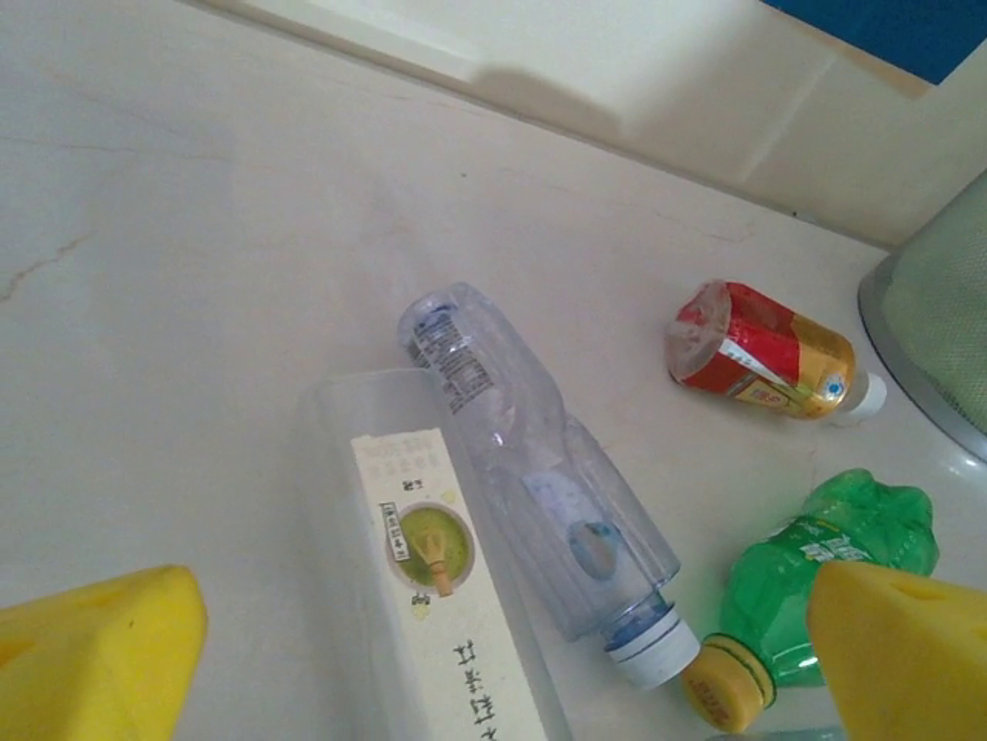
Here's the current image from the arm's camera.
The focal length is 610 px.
### If a person nudged the white cap at 666,647 into line with the gripper, toward which side of the image would they nudge it?
[a] left
[b] right
a

### Determine whether the gripper lies to the right or left of the green bottle at 855,517 in image coordinates.
[a] right
[b] left
b

### Which vertical direction in the image should the gripper move in to line up with the white cap at 666,647?
[a] down
[b] up
a

### The white cap at 666,647 won't move. To reach it, does the green bottle at 855,517 go up or down in the image?
[a] up
[b] down
b

